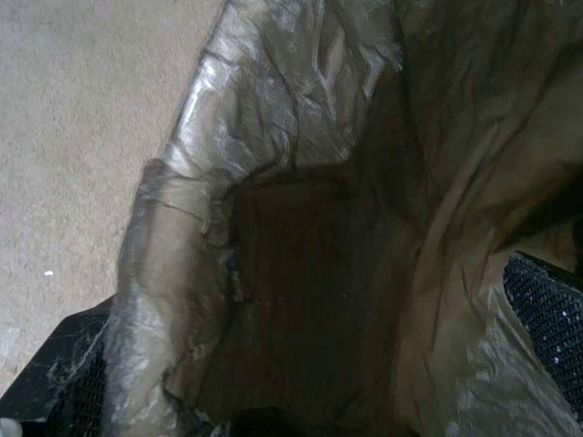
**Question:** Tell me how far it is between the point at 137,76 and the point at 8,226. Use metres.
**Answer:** 0.173 metres

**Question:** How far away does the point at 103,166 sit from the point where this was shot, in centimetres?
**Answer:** 43.1 centimetres

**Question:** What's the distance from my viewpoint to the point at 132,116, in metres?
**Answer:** 0.447 metres

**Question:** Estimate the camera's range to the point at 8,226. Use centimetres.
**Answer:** 42.3 centimetres

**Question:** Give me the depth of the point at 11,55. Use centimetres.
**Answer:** 50.4 centimetres

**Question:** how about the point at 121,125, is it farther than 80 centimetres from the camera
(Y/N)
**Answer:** N

